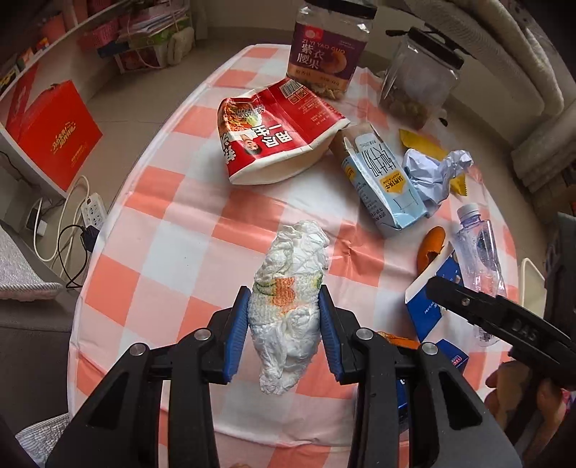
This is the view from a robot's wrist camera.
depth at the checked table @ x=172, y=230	194mm
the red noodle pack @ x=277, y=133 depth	200mm
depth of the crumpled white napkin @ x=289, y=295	101mm
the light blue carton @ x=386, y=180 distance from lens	205mm
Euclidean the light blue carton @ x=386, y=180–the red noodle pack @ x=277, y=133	120mm
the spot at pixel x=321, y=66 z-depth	230mm
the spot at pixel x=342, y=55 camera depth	204mm
